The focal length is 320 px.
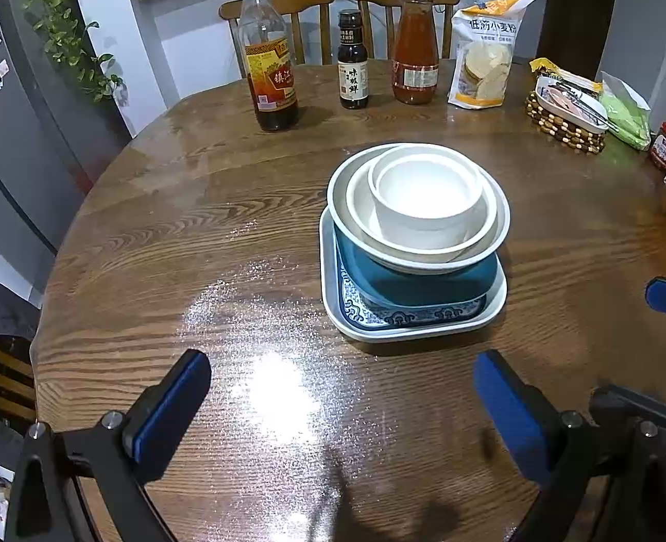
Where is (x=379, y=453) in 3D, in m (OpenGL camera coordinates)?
(0.031, -0.128, -0.194)

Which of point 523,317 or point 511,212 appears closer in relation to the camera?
point 523,317

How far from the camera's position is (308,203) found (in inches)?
13.01

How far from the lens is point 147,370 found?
0.239m

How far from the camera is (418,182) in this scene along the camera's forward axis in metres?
0.234

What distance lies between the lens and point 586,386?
19.2 cm

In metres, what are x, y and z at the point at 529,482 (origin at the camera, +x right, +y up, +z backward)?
(0.143, -0.160, -0.161)

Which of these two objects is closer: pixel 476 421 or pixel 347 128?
pixel 476 421

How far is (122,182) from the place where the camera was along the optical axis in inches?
15.91

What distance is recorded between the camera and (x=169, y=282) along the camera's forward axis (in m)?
0.289

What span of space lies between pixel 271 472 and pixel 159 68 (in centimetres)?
150.0

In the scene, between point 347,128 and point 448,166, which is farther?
point 347,128

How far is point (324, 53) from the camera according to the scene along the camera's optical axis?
3.388 ft

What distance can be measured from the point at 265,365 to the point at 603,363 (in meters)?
0.300

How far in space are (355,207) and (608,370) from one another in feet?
0.898

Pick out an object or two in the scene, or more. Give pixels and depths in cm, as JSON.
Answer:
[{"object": "flour bag", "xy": [489, 54], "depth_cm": 35.1}, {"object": "basket", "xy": [564, 124], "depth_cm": 36.4}]

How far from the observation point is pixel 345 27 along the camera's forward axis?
0.336 m

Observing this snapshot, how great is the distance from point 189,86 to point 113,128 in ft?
1.370
